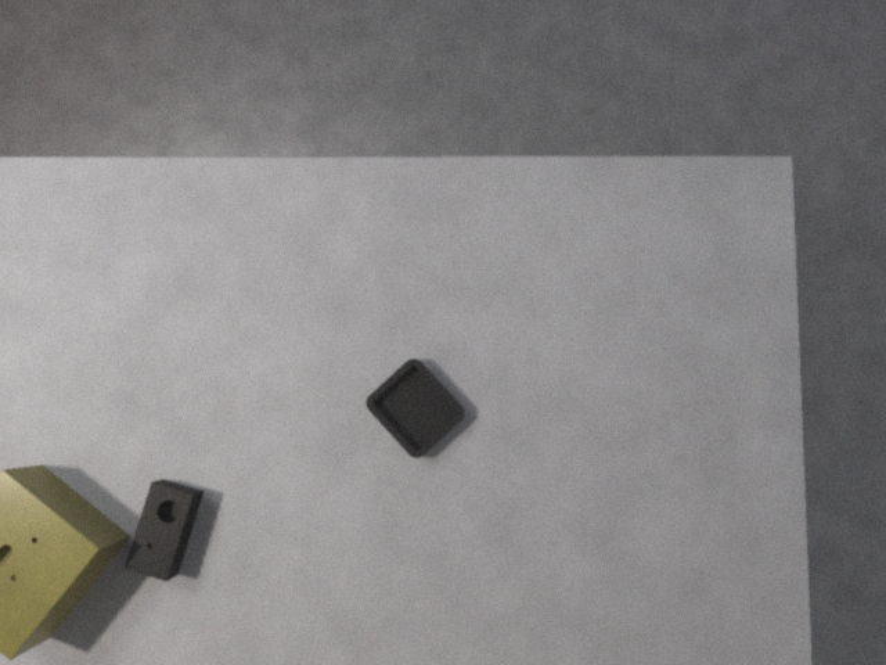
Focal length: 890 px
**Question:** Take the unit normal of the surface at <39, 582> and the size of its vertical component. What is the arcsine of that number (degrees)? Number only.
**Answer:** 90

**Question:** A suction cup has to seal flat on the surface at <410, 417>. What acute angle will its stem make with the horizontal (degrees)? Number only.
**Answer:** 90

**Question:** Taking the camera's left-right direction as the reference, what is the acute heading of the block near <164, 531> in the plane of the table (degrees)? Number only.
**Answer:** 74

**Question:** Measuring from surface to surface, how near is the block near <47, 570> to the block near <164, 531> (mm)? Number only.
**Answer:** 13

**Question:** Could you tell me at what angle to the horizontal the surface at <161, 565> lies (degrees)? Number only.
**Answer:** 0

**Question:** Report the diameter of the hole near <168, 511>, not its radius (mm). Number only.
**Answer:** 20

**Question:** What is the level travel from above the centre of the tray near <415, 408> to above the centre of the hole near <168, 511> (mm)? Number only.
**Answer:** 242

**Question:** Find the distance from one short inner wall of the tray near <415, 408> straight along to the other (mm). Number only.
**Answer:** 62

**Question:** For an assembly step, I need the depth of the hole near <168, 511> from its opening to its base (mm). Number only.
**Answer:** 16

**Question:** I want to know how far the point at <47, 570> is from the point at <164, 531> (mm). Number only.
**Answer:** 99

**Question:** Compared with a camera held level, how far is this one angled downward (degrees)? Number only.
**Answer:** 85

